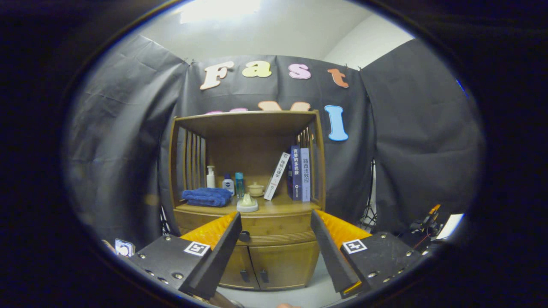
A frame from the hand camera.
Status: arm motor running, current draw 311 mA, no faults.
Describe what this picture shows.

A wide-angle view past two gripper jaws with orange parts and printed markers shows a wooden cabinet holding a blue cloth, bottles and books, with dark sheeting and colourful letters behind it.

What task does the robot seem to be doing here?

It seems to be approaching a wooden cabinet, perhaps to handle or tidy the things on it, but the exact task isn't clear.

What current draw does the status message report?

The reported current draw is 311 mA.

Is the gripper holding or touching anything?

Nothing that can be seen

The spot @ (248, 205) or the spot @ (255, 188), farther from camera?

The spot @ (255, 188).

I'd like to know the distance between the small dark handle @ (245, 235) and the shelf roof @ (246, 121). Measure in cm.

Roughly 48.2 cm.

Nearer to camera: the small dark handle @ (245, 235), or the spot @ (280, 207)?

The small dark handle.

